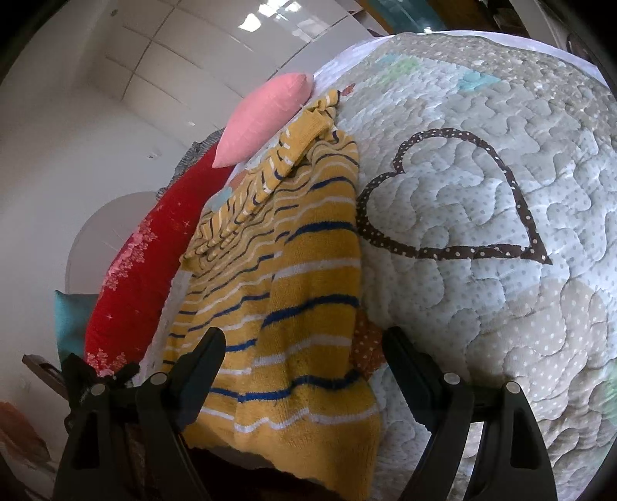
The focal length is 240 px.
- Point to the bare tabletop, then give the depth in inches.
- not found
